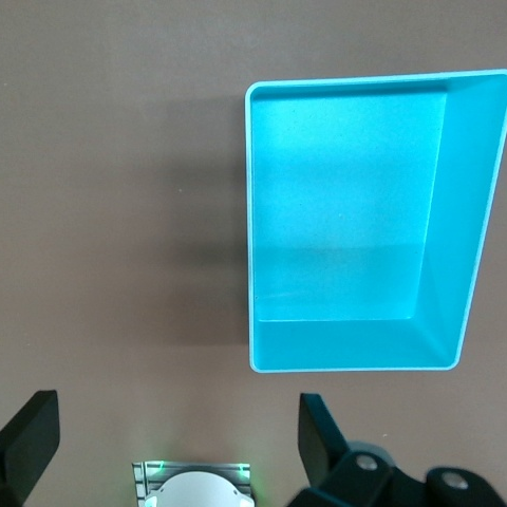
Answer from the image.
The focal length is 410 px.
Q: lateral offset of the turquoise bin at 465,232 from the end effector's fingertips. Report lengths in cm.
Right 28.9 cm
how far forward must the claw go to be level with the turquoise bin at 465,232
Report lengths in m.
Approx. 0.279 m
